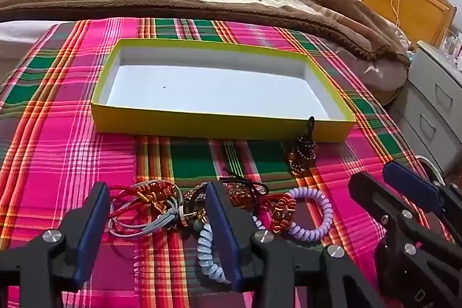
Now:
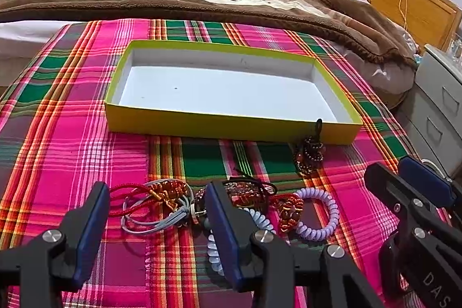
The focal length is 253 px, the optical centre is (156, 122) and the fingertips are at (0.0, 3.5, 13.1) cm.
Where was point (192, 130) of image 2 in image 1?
[182, 130]
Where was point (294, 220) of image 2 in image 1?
[287, 221]
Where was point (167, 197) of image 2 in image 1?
[155, 198]
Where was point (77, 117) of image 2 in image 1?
[64, 118]
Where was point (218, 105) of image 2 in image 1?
[209, 103]
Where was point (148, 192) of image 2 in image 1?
[136, 194]
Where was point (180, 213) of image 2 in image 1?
[169, 216]
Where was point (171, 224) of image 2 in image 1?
[160, 227]
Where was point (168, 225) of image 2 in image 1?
[156, 228]
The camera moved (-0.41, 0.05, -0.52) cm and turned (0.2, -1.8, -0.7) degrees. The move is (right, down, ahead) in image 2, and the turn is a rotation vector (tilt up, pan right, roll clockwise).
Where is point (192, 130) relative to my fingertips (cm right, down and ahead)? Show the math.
Match in image 1: (182, 130)
Lens distortion: small
Corrected for the turn = (182, 130) rotated by (-0.2, 1.8, 0.7) degrees = (190, 131)
Parallax in x = 190 - 192 = -2 px, too small to triangulate
Estimated depth: about 23.7 cm
Right of the camera = (x - centre x) * depth / focal length = (192 - 156) * 23.7 / 253 = 3.4 cm
Down from the camera = (y - centre y) * depth / focal length = (130 - 122) * 23.7 / 253 = 0.7 cm
From the fingertips = (right, down, depth) - fingertips = (3.4, 0.7, 23.7) - (0.0, 3.5, 13.1) = (3.4, -2.8, 10.6) cm
Would the fingertips close on that exact spot? no
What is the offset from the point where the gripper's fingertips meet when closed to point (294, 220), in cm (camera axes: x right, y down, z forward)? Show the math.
Match in image 1: (287, 221)
Lens distortion: too large to triangulate
Estimated depth: about 16.2 cm
Right of the camera: about 10.6 cm
Down from the camera: about 7.5 cm
From the fingertips = (right, down, depth) - fingertips = (10.6, 7.5, 16.2) - (0.0, 3.5, 13.1) = (10.6, 4.0, 3.1) cm
Would the fingertips close on that exact spot? no
